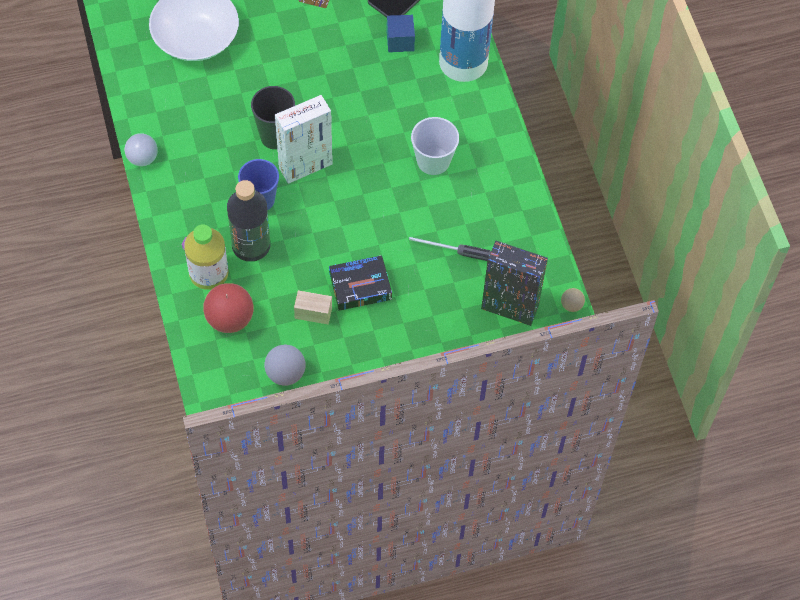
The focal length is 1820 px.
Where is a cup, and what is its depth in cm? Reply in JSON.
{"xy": [266, 110], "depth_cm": 317.9}
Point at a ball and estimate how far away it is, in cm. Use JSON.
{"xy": [141, 149], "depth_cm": 313.1}
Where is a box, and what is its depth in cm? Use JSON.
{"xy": [304, 139], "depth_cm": 306.8}
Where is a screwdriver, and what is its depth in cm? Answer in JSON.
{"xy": [461, 249], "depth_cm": 309.5}
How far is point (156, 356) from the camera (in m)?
3.791
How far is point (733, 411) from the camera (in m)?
3.760
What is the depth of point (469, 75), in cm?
325.5
